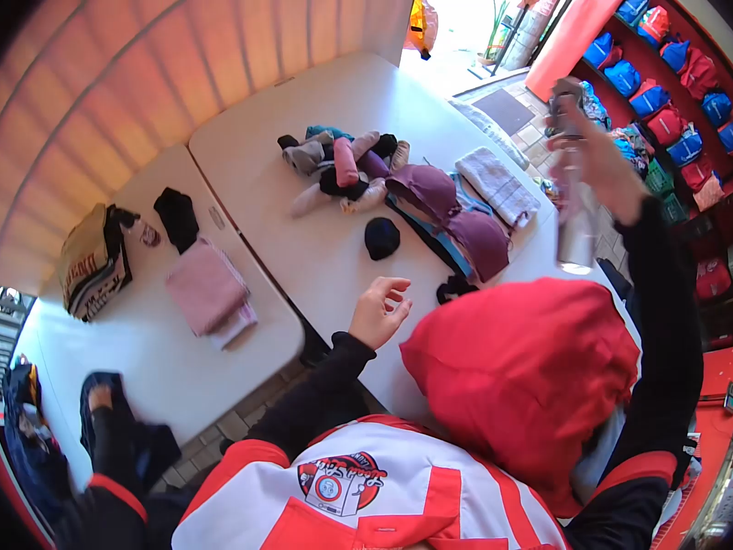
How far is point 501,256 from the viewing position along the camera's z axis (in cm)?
59.0

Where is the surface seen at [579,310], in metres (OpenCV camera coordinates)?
(0.249, 0.042, 0.259)

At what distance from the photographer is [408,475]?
0.645 feet

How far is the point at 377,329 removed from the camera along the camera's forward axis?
362 millimetres

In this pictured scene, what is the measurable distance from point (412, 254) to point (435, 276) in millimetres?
70

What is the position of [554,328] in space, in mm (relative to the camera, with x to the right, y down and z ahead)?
(208, 61, 257)

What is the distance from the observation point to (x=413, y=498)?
0.576 feet

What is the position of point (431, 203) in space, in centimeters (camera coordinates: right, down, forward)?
(13.5, -15.0, 56.9)

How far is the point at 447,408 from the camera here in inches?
11.12

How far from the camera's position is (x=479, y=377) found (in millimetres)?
268

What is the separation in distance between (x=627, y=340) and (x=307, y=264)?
60.0cm

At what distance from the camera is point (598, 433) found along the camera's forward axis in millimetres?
289

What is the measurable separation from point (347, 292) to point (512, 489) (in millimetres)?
473

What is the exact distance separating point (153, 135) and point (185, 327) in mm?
585

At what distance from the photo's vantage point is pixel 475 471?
20.2cm

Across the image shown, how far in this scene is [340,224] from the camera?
0.614 m
